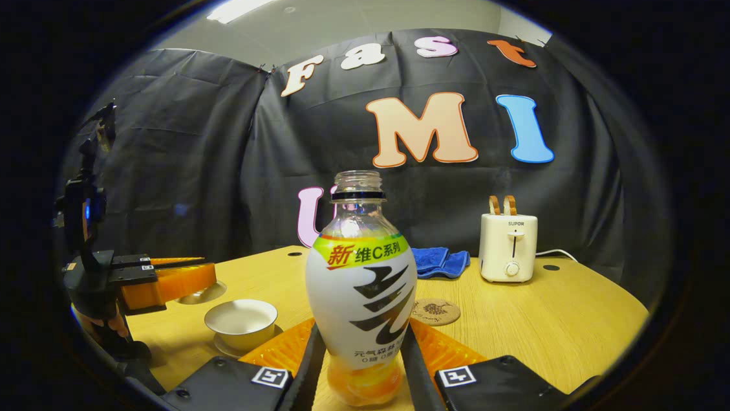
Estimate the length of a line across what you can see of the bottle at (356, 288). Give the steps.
True span ≈ 5.4 cm
Opposite edges: (306, 288), (415, 288)
Apparent span = 415 − 306 = 109 px
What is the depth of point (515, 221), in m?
0.360
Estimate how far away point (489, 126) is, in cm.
57.9
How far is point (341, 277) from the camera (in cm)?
8.7
